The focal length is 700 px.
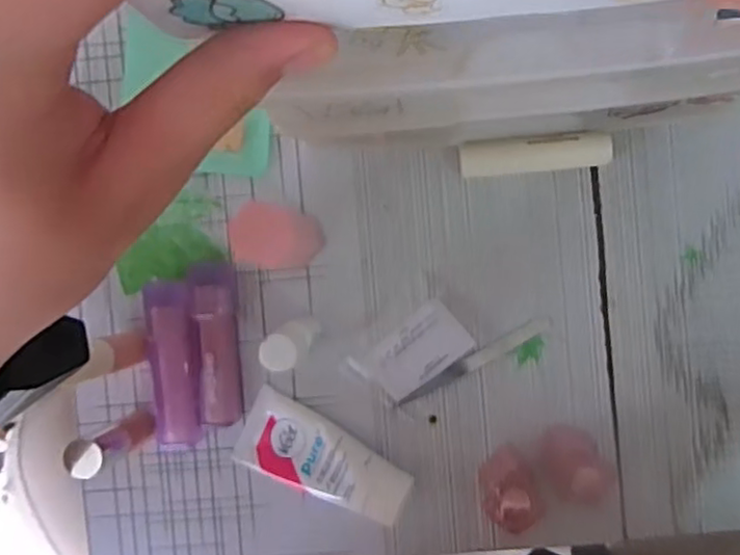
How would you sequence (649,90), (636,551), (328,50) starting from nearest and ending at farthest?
(328,50) → (649,90) → (636,551)

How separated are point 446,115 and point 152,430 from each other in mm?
230

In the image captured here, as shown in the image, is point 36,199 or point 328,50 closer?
point 36,199

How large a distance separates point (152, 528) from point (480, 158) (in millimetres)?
275

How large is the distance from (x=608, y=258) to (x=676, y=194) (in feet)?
0.161

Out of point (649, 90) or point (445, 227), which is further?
point (445, 227)

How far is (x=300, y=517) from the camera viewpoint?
15.34 inches

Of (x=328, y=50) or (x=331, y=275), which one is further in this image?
(x=331, y=275)

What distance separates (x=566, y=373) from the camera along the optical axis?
37.0 centimetres

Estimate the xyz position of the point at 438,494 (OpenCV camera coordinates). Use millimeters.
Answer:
(38, 119, 382)

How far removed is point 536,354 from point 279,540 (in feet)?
0.577

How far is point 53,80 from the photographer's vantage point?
14.5cm

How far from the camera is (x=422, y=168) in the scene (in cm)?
37.8

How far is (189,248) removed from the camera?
15.70 inches

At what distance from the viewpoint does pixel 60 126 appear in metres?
0.153

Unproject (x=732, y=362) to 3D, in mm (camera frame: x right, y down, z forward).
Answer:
(195, 46, 362)

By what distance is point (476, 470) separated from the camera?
378 millimetres

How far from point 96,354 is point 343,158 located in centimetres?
16.0

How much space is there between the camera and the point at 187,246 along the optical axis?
39.8 centimetres

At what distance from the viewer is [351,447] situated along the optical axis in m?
0.369

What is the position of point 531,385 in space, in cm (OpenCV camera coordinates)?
(8.8, 5.9, 37.4)

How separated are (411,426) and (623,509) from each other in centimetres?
12.4

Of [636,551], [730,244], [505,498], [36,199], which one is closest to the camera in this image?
[36,199]
